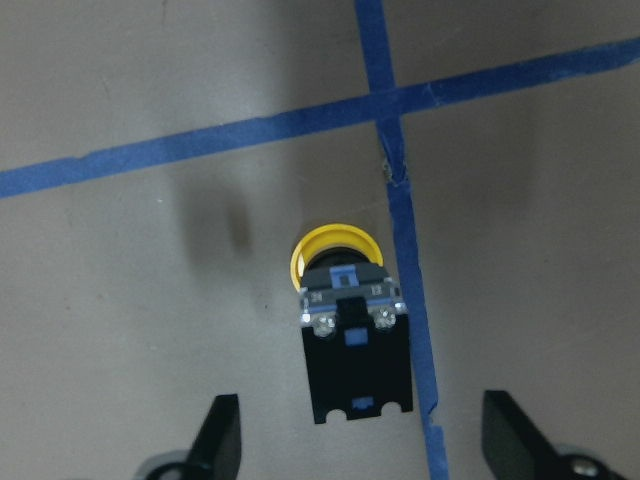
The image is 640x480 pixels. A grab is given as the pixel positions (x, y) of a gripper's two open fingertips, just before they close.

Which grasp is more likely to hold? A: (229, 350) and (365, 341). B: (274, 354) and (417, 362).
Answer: B

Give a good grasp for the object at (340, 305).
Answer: [[269, 327], [423, 308]]

